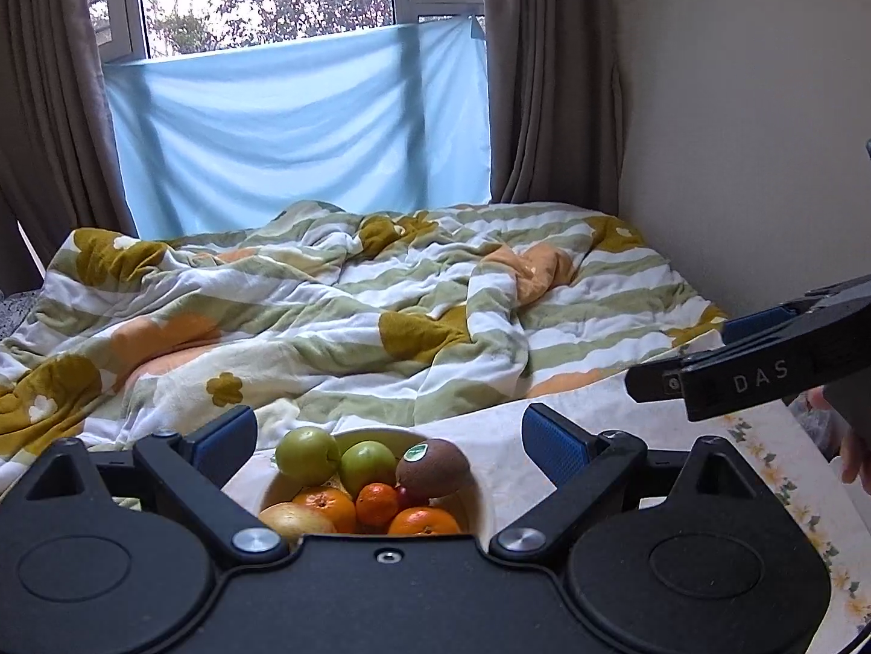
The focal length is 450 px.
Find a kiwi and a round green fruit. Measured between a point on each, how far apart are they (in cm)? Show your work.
Kiwi: at (433, 467), depth ~ 33.4 cm
Round green fruit: at (306, 454), depth ~ 34.5 cm
Gap across the image ~ 10.2 cm
Depth gap = 34.5 - 33.4 = 1.1 cm
Total distance = sqrt(gap across the image**2 + depth gap**2) = sqrt(10.2**2 + 1.1**2) = 10.3 cm
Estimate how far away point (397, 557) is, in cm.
6.1
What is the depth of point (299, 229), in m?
1.218
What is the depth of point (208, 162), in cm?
137.7
